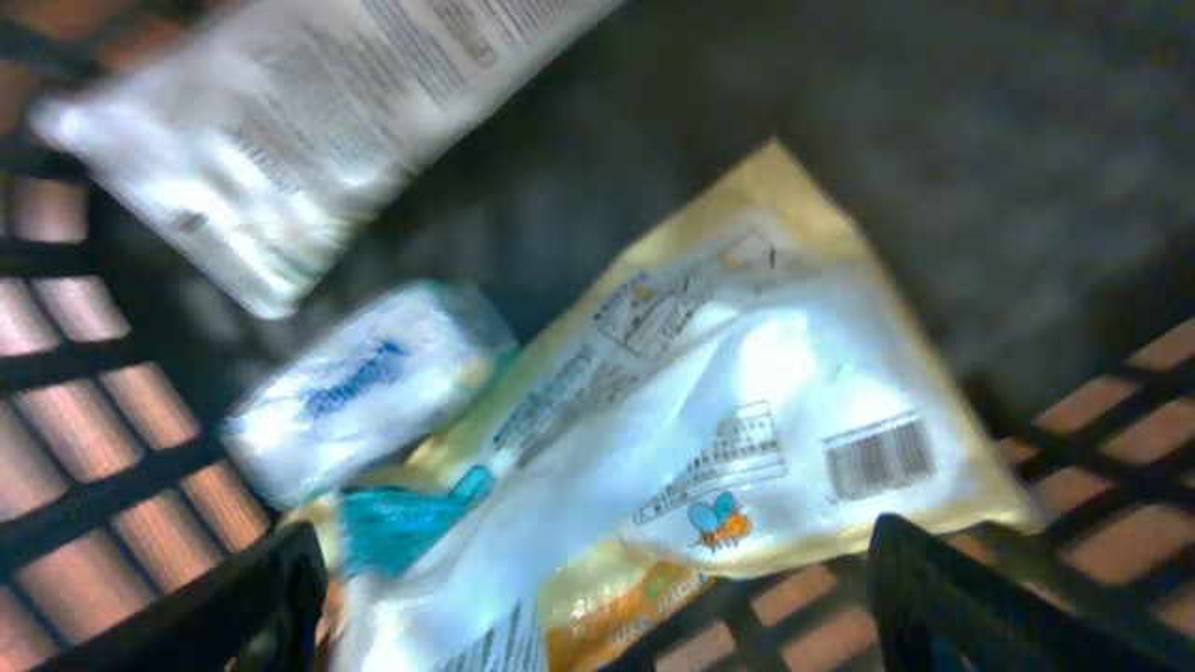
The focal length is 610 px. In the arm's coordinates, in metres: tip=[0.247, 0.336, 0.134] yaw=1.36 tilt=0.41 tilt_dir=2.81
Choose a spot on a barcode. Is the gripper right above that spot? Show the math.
Barcode: pixel (878, 456)
Where the gripper would land: (578, 423)
Offset right in the picture ~ 0.079 m
Offset up in the picture ~ 0.000 m
Picture right, in the arm's axes = (cos(yaw), sin(yaw)) = (cos(1.36), sin(1.36)) = (0.209, 0.978)
Picture up, in the arm's axes = (-sin(yaw), cos(yaw)) = (-0.978, 0.209)
Move = offset right * picture right + offset up * picture up = 0.079 * (0.209, 0.978) + 0.000 * (-0.978, 0.209) = (0.017, 0.077) m
Target = tip + move = (0.247, 0.336) + (0.017, 0.077) = (0.264, 0.413) m
Distance to move = sqrt(0.017**2 + 0.077**2) = 0.079 m
Lined up (within 0.02 m)? 0.079 >= 0.02, so no
